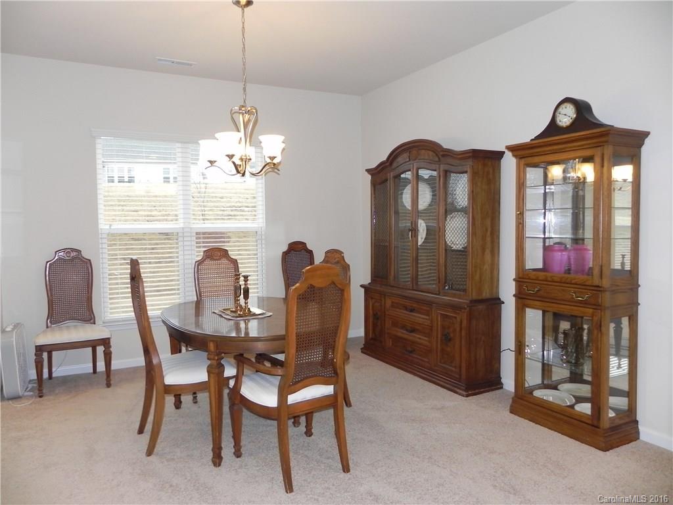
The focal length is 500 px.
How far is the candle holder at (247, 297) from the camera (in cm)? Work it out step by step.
Edge pixels: (244, 274), (247, 315)
True size ≈ 27.0 cm
Size in the image = √((247 − 244)² + (315 − 274)²) = 41 px
Depth = focal length × true size / size in the image = 500 × 27.0 / 41 = 329.3 cm
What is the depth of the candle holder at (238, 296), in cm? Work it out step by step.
Edge pixels: (238, 272), (237, 315)
True size ≈ 28.7 cm
Size in the image = √((238 − 237)² + (315 − 272)²) = 43 px
Depth = focal length × true size / size in the image = 500 × 28.7 / 43 = 333.7 cm
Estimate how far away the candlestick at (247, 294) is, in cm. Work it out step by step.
Edge pixels: (245, 274), (247, 315)
True size ≈ 26.9 cm
Size in the image = √((247 − 245)² + (315 − 274)²) = 41 px
Depth = focal length × true size / size in the image = 500 × 26.9 / 41 = 328.0 cm
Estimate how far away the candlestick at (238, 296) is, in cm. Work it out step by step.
Edge pixels: (238, 272), (237, 315)
True size ≈ 28.7 cm
Size in the image = √((238 − 237)² + (315 − 272)²) = 43 px
Depth = focal length × true size / size in the image = 500 × 28.7 / 43 = 333.7 cm
